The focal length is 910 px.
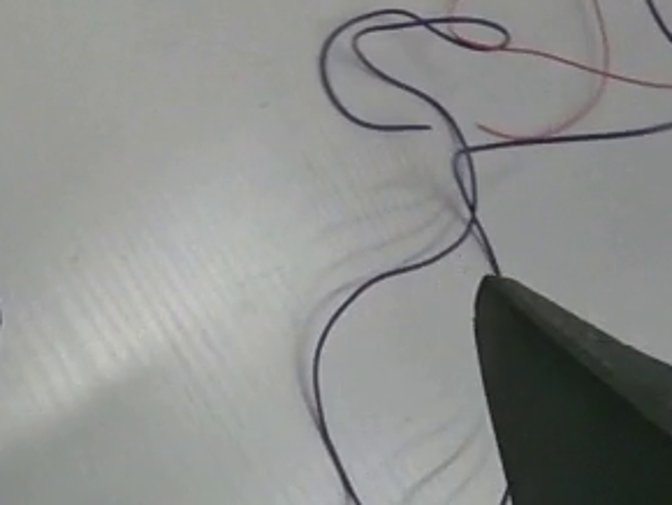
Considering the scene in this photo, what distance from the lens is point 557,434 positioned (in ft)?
0.39

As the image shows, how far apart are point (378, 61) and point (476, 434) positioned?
0.14 m

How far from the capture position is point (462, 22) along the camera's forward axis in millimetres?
359

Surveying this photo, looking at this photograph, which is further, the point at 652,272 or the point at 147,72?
the point at 652,272

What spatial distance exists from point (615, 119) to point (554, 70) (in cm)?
3.3

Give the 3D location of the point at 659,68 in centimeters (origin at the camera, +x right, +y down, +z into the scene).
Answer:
(13.5, -7.8, 39.3)

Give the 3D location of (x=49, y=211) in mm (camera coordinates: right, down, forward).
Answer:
(-93, -13, 287)

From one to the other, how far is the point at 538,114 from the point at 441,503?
0.15 meters

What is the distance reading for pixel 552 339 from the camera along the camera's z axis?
0.12 m

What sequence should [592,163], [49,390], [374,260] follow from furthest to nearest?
1. [592,163]
2. [374,260]
3. [49,390]

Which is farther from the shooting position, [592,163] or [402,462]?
[592,163]

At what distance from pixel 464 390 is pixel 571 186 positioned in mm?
94

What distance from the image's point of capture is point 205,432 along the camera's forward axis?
29.6cm

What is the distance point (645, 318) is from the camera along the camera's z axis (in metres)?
0.37

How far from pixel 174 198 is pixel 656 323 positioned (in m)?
0.20

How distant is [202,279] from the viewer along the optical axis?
303 mm

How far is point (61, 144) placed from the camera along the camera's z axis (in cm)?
29.1

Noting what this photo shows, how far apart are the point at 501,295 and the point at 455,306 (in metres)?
0.19

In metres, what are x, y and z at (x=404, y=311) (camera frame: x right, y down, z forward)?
(0.024, 0.021, 0.330)

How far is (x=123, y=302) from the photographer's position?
0.29 meters

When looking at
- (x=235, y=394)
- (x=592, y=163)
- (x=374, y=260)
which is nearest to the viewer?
(x=235, y=394)

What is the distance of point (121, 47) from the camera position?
0.30 meters

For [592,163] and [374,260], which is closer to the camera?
[374,260]
